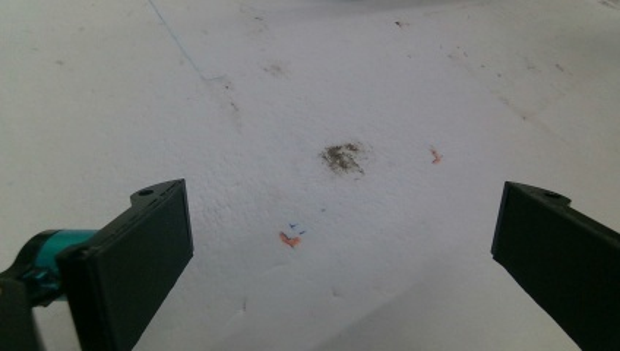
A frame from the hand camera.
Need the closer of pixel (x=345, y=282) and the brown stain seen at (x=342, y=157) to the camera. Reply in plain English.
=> When pixel (x=345, y=282) and the brown stain seen at (x=342, y=157) are compared by distance to the camera, the closer is pixel (x=345, y=282).
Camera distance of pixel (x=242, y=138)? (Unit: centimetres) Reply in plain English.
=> Pixel (x=242, y=138) lies at roughly 16.2 cm from the camera.
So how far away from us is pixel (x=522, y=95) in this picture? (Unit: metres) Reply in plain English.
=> The z-distance from the camera to pixel (x=522, y=95) is 0.236 m.
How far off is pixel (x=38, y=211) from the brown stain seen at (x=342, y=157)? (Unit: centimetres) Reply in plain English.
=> The vector from the brown stain seen at (x=342, y=157) to pixel (x=38, y=211) has a length of 13.4 cm.
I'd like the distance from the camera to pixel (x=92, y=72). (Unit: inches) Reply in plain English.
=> Measured from the camera, pixel (x=92, y=72) is 6.6 in away.
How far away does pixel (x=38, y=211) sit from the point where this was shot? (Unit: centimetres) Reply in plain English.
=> Seen from the camera, pixel (x=38, y=211) lies at a depth of 12.3 cm.
